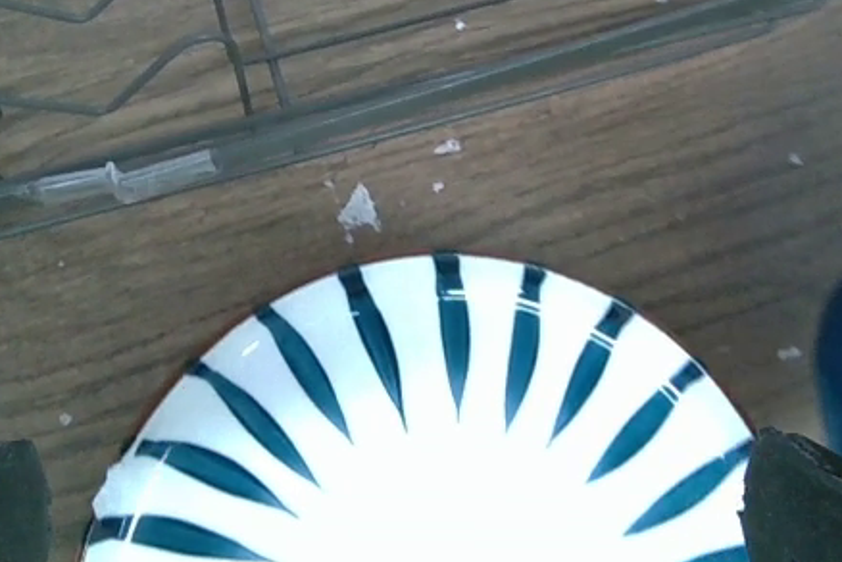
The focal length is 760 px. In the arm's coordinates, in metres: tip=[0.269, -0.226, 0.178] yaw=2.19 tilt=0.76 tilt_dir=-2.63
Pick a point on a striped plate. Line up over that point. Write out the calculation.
Striped plate: at (445, 457)
Where the gripper would land: (350, 469)
Offset right in the image ≈ 0.028 m
Offset up in the image ≈ 0.002 m
Image right, in the arm's axes = (cos(yaw), sin(yaw)) = (cos(2.19), sin(2.19)) = (-0.580, 0.814)
Image up, in the arm's axes = (-sin(yaw), cos(yaw)) = (-0.814, -0.580)
Move = offset right · image right + offset up · image up = 0.028 · (-0.580, 0.814) + 0.002 · (-0.814, -0.580) = (-0.018, 0.022) m
Goal = tip + move = (0.269, -0.226) + (-0.018, 0.022) = (0.251, -0.204) m
Distance to move = √((-0.018)² + 0.022²) = 0.028 m
Already lined up (within 0.02 m)? 0.028 ≥ 0.02, so no
